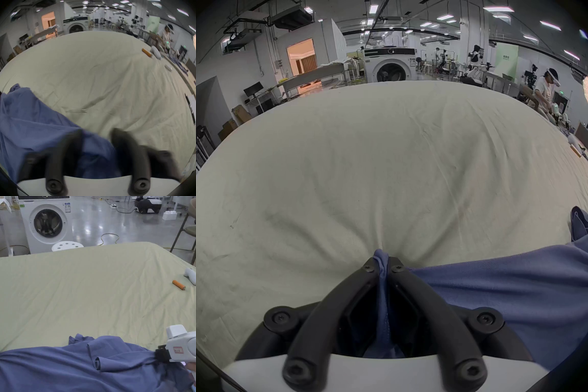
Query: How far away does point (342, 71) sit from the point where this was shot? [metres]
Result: 1.19 metres
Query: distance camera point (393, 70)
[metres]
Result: 1.33 metres
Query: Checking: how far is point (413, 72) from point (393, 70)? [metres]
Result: 0.24 metres
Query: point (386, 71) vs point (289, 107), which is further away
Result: Point (386, 71)
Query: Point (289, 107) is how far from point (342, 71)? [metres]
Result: 1.32 metres
